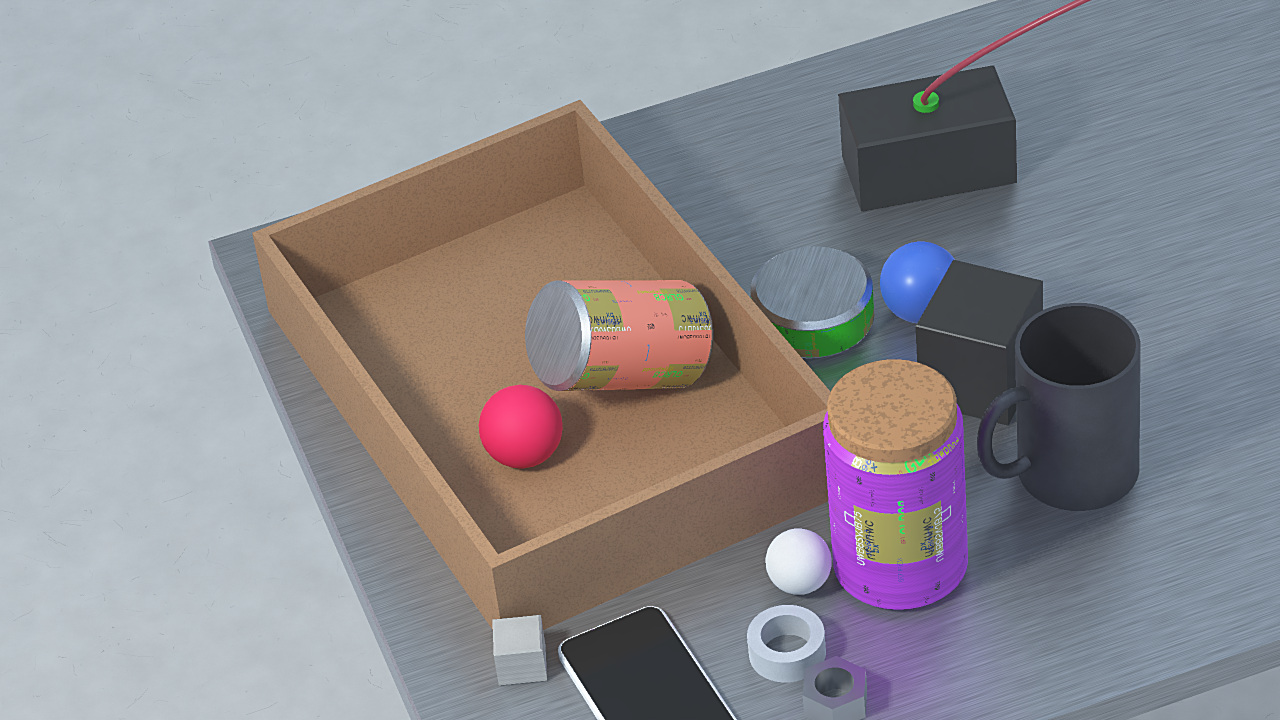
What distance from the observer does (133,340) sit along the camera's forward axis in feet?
11.702

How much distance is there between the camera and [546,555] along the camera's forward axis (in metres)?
2.375

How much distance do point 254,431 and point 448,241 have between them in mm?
813

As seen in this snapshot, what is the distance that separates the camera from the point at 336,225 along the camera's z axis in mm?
2632

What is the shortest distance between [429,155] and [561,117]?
106.4cm

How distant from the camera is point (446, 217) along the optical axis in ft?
8.789

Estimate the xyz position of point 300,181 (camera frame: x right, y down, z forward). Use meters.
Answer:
(-0.338, -0.178, 3.715)

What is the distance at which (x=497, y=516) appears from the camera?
2.491 metres

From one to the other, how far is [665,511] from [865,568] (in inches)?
5.31

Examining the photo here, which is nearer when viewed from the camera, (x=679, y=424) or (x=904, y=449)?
(x=904, y=449)

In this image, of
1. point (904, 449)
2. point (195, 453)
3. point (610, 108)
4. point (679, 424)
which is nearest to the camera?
point (904, 449)

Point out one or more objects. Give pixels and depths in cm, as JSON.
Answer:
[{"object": "ball", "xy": [913, 278], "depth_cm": 255.5}]

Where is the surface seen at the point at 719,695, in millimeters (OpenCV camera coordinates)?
(50, 212, 2354)

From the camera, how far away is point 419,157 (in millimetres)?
3726

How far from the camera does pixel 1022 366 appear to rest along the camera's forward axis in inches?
94.27

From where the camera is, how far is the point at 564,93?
12.396ft

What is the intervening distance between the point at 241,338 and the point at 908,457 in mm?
1367

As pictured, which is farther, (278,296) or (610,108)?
(610,108)
